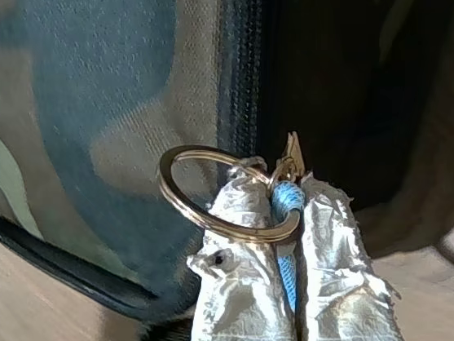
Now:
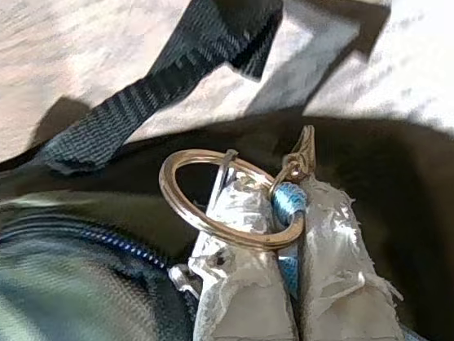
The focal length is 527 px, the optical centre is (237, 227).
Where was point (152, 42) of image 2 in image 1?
out of view
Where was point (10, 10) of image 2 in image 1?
out of view
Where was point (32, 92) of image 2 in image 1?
out of view
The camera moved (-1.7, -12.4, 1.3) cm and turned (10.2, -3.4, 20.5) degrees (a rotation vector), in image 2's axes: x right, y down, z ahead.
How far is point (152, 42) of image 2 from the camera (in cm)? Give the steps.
Match in image 1: out of view, so can't triangulate
Depth ≈ 30.5 cm
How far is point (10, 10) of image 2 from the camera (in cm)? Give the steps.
Match in image 1: out of view, so can't triangulate
Depth ≈ 37.0 cm
